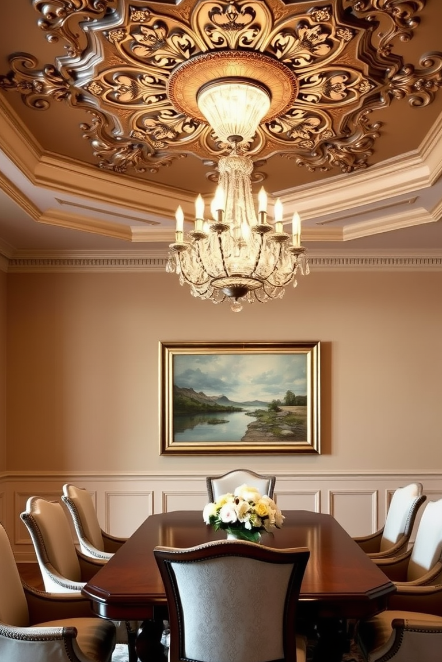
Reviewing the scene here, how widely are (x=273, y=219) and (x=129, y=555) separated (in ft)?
9.98

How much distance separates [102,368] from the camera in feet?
19.5

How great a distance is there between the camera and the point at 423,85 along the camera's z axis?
10.6ft

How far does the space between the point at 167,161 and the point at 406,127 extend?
1.63 m

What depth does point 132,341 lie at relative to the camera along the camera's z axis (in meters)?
5.97

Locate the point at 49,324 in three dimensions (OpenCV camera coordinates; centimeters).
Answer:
(-171, -6, 601)

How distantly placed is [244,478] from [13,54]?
3.24 metres

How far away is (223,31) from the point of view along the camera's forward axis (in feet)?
9.13

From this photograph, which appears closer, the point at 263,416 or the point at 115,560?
the point at 115,560

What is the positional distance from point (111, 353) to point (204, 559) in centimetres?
397

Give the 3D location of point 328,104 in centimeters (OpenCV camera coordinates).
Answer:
(62, -130, 347)

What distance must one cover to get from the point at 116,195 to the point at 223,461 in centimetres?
269

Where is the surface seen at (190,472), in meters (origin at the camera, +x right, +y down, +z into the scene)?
(-0.30, 1.38, 5.79)

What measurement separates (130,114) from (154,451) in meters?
3.34

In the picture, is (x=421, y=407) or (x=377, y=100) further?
(x=421, y=407)

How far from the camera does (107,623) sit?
2.91 m

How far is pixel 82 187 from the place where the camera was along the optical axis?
460 cm

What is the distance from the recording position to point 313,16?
105 inches

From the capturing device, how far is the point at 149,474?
5.79 metres

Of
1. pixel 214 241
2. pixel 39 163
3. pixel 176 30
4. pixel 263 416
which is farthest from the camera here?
pixel 263 416

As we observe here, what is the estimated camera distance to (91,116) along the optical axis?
12.0 ft

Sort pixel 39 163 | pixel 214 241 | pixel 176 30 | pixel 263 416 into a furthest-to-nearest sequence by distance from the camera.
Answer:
pixel 263 416 → pixel 39 163 → pixel 214 241 → pixel 176 30

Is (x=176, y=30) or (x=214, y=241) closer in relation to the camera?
(x=176, y=30)
